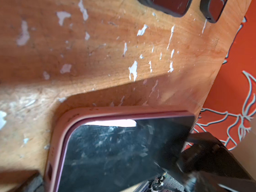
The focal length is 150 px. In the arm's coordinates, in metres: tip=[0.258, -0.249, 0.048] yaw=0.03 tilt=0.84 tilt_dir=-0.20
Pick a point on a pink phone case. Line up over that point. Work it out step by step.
Pink phone case: at (57, 138)
Spot straight below the gripper: (93, 159)
Error right in the picture: about -0.015 m
Error up in the picture: about 0.026 m
Picture right, in the arm's axes = (cos(yaw), sin(yaw)) = (cos(0.03), sin(0.03)) = (1.000, 0.030)
Picture up, in the arm's axes = (-sin(yaw), cos(yaw)) = (-0.030, 1.000)
Move = error right * picture right + error up * picture up = -0.015 * (1.000, 0.030) + 0.026 * (-0.030, 1.000) = (-0.016, 0.026) m
New position = tip + move = (0.258, -0.249) + (-0.016, 0.026) = (0.242, -0.223) m
Length of the move = sqrt((-0.016)^2 + 0.026^2) = 0.031 m
Lined up already (within 0.02 m)? 0.031 >= 0.02, so no
